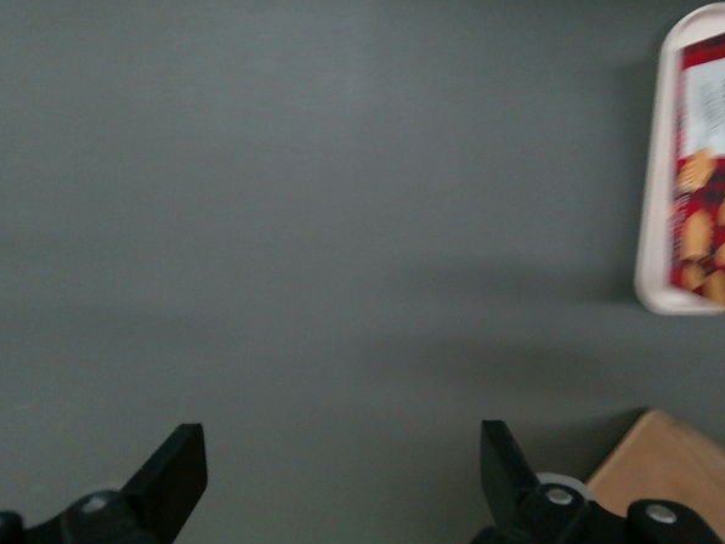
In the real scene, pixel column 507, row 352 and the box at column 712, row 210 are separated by 8.7 inches, point to point.
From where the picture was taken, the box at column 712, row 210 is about 15.8 inches away.
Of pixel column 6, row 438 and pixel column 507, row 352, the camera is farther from pixel column 6, row 438.
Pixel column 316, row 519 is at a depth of 21.7 inches.
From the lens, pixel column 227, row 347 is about 20.1 inches away.
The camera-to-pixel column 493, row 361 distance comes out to 19.0 inches.
